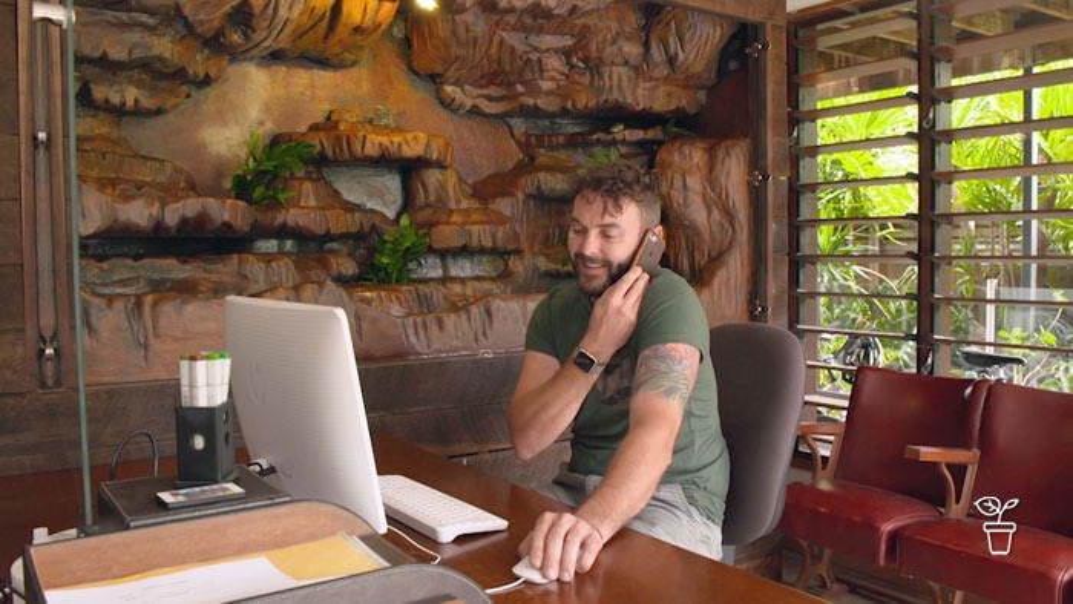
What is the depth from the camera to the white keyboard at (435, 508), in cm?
191.6
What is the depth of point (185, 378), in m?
1.61
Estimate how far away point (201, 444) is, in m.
1.60
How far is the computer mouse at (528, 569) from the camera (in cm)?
155.5
